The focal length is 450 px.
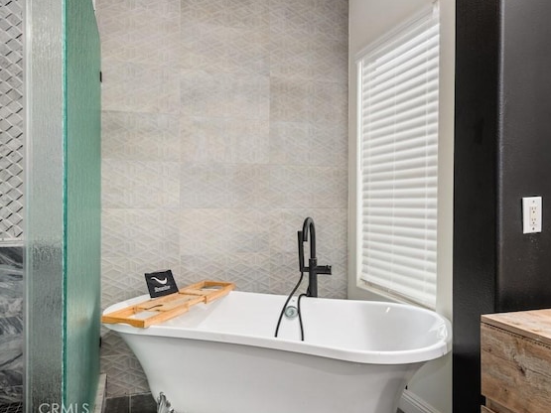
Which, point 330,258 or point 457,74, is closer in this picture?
point 457,74

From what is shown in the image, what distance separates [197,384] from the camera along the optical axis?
2.05 meters

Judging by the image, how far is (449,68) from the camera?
2.07 meters

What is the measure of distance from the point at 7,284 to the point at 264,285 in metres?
1.49

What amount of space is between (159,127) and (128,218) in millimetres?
606

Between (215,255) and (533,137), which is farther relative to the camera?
(215,255)

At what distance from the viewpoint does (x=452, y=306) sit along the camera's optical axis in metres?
2.00

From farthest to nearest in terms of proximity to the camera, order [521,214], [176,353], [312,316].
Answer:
[312,316] → [176,353] → [521,214]

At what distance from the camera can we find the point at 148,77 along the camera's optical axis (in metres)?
2.83

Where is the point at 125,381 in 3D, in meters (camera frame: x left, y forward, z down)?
(0.91, 2.74, 1.07)

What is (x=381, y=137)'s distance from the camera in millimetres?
2732

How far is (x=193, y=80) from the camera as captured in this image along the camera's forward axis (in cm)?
290

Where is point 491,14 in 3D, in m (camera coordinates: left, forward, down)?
(-0.80, 1.64, -0.71)

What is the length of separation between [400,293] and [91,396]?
1.65 m

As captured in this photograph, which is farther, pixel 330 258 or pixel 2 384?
pixel 330 258

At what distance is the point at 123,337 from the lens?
2142 millimetres

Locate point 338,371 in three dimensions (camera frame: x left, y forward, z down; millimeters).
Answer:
(-246, 1750, 651)

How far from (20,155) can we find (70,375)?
122 centimetres

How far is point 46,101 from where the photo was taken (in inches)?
44.8

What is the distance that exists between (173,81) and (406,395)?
2.32 meters

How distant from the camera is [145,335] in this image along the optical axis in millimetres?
2069

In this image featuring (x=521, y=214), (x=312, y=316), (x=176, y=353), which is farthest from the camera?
(x=312, y=316)

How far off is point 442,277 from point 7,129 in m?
2.16
